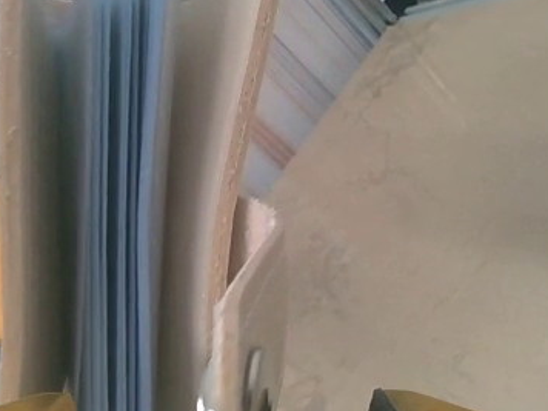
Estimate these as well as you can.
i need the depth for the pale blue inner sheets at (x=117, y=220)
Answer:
95 mm.
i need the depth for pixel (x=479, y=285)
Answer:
460 mm.
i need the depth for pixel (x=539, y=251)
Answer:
443 mm.
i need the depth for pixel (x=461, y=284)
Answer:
475 mm.
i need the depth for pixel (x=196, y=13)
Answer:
98 mm.
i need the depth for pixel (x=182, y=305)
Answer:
97 mm.
